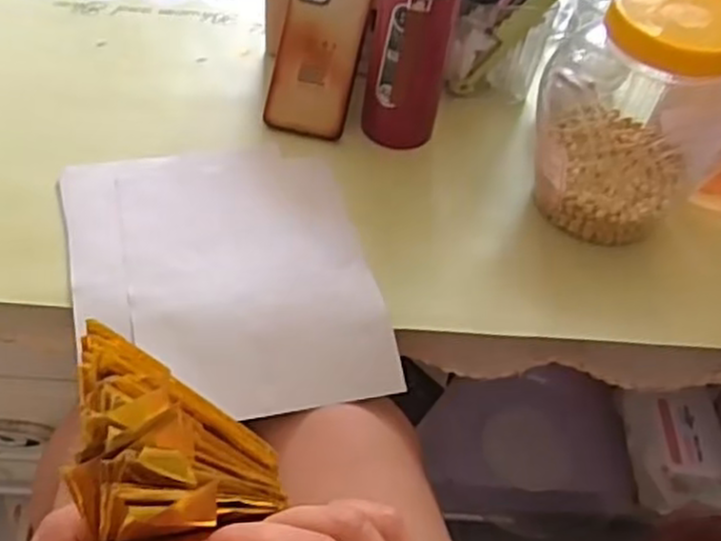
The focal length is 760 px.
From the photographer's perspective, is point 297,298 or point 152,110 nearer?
point 297,298

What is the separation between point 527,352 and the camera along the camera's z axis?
24.39 inches

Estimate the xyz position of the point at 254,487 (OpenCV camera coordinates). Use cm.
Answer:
(-4.2, 8.5, 29.3)

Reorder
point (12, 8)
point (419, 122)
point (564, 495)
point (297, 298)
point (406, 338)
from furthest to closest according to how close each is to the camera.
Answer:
point (564, 495) > point (12, 8) > point (419, 122) > point (406, 338) > point (297, 298)

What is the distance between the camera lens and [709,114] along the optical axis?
61.2cm

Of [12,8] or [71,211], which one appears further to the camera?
[12,8]

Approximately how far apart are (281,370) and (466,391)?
440 millimetres

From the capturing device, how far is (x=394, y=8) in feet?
2.00

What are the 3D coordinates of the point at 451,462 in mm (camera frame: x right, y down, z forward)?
(108, 230, 914)

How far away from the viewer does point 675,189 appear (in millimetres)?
631

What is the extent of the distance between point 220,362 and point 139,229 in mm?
150

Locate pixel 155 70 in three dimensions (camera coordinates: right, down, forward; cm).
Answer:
(-20.7, -20.1, 75.2)

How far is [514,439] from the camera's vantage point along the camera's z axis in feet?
3.01

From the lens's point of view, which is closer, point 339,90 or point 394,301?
point 394,301

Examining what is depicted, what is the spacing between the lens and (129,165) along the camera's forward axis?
0.66 meters

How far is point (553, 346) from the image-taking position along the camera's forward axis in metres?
0.62

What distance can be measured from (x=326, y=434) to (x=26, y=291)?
0.841 ft

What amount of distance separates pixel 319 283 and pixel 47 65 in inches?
15.47

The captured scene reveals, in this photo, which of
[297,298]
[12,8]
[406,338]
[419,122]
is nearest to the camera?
[297,298]

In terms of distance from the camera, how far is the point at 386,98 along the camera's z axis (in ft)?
2.16

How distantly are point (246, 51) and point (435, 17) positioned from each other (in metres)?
0.25

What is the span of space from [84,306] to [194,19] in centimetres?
40.1

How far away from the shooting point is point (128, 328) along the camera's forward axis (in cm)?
54.8
